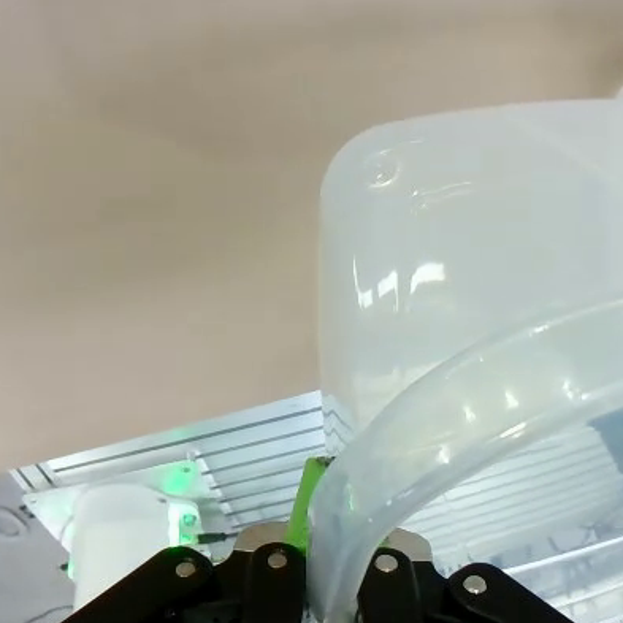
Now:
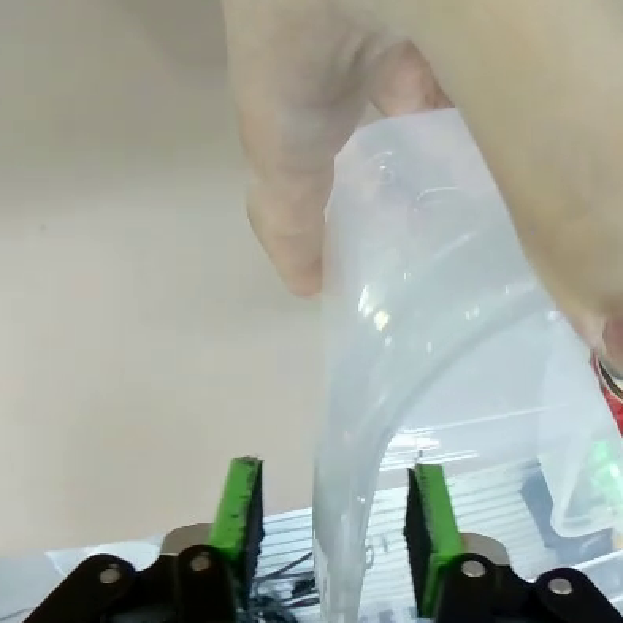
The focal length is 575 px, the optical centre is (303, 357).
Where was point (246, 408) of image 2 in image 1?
[214, 216]
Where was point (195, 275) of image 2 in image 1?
[131, 16]
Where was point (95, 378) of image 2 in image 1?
[18, 185]
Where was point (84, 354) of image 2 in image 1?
[2, 151]
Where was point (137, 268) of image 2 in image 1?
[59, 18]
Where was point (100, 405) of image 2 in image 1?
[27, 228]
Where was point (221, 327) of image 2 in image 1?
[168, 89]
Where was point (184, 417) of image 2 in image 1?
[134, 238]
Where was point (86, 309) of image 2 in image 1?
[1, 85]
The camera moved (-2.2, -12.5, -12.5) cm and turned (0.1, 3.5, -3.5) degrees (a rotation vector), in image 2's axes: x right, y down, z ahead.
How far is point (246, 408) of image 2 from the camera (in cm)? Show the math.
Match in image 1: (214, 216)
Lens distortion: small
With the camera's turn undone = (214, 216) rotated by (-0.1, -3.5, 3.5) degrees = (187, 209)
Shift in y = 209 - 408 = -199 px
Pixels from centre = 209 - 357 = -148 px
Depth = (focal length * move down - pixels from centre * move ahead) / shift = (575 * (-12.5) - (-148) * (-12.5)) / (-199) = (-7187.5 - 1850) / (-199) = -9037.5 / (-199) = 45.4 cm
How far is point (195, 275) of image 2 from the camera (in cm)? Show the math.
Match in image 1: (131, 16)
Lens distortion: too large to triangulate
Depth: about 36.7 cm
